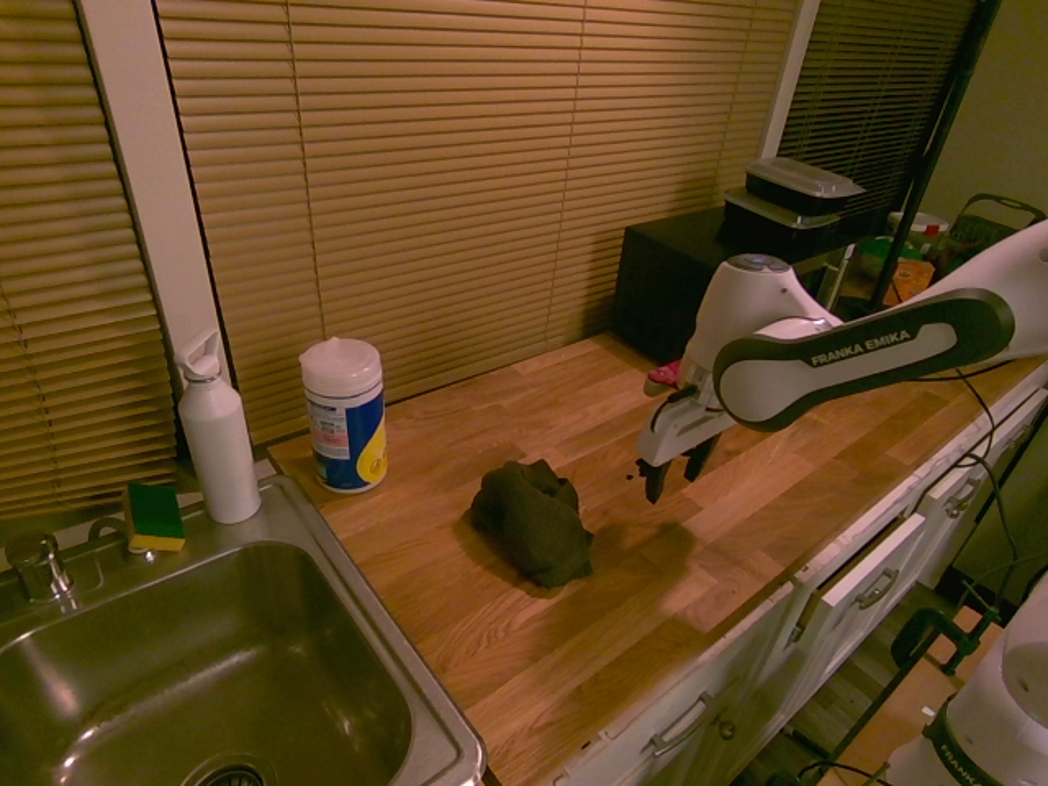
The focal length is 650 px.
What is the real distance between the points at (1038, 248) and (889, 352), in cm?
12.8
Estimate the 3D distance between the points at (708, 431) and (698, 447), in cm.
7.7
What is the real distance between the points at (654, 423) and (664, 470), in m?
0.100
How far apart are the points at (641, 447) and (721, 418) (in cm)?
12.7
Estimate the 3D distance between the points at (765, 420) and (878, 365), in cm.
11.4
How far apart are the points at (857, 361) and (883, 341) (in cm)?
2.7
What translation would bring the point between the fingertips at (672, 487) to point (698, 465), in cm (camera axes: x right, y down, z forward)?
3.8, -3.0, 0.4
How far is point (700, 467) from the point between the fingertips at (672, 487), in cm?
4.9
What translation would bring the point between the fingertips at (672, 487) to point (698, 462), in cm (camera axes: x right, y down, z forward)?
3.8, -3.4, 0.2
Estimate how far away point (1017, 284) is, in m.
0.510
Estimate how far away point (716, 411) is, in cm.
80.4
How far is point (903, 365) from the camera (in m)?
0.555
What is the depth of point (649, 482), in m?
0.879
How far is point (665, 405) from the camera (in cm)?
76.3
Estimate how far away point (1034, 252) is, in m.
0.510
